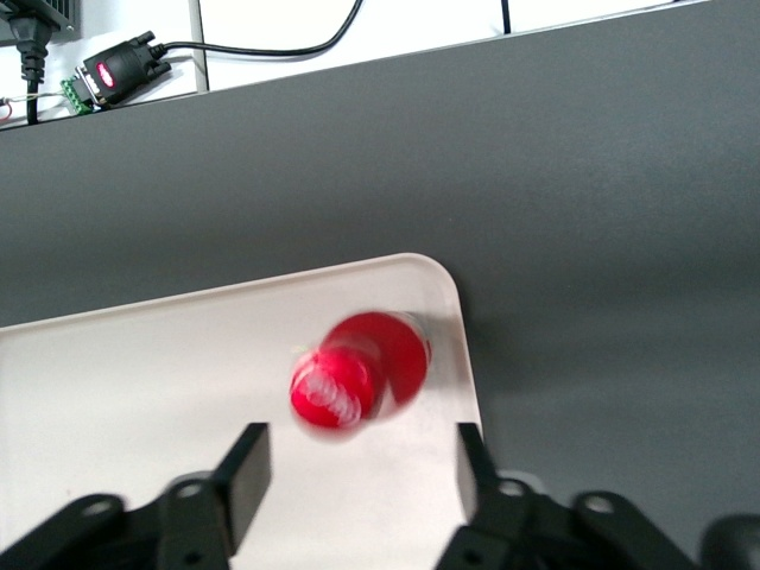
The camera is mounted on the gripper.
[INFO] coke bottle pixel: (360, 375)
